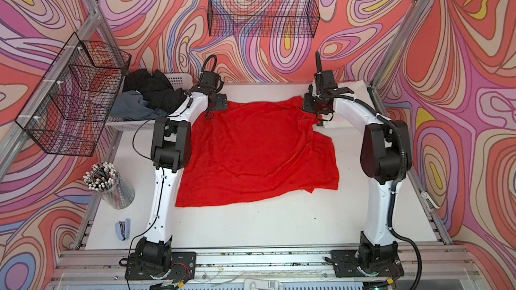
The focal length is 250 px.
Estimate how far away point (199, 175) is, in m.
0.94
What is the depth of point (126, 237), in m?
0.78
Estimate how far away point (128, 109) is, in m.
1.01
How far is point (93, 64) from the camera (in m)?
0.91
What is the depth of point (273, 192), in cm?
89.4
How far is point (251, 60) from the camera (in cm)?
119.4
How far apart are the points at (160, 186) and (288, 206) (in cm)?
44.9
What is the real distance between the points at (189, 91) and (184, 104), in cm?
7.5
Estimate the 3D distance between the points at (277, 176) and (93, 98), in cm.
74.5
